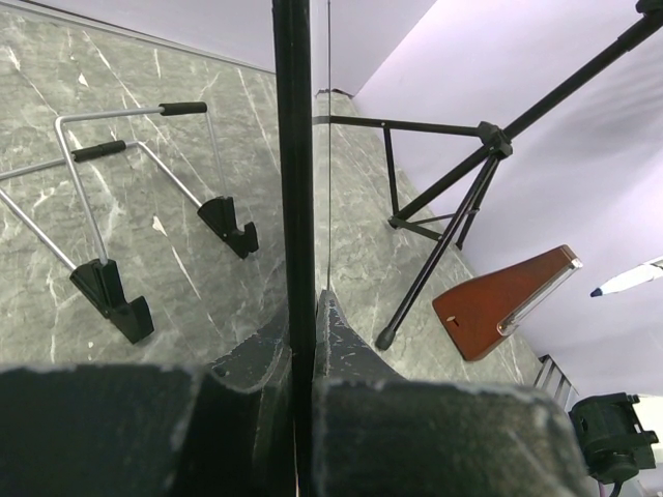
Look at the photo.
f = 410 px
Camera-to-point 547,364 range?
78.2 centimeters
which of point 285,22 and point 56,468 does the camera see from farther away
Point 285,22
What's the length of the vector from point 285,22 to point 631,462?
61.2 centimeters
